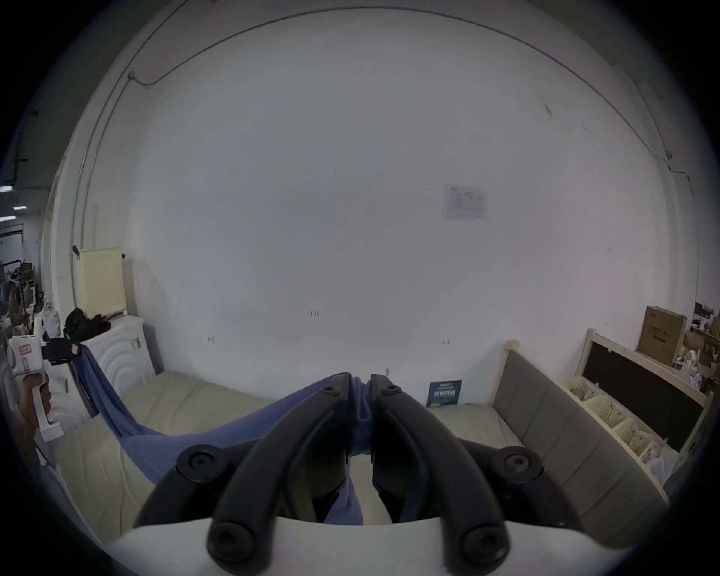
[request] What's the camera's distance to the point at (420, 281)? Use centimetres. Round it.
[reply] 89 centimetres
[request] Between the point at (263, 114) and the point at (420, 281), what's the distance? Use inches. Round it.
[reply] 47 inches
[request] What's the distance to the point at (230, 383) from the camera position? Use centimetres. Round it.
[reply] 104 centimetres
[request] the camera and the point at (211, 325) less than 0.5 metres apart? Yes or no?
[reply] no
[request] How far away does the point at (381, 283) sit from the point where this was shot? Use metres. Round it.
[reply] 0.90 metres
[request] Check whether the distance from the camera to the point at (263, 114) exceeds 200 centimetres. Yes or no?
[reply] no
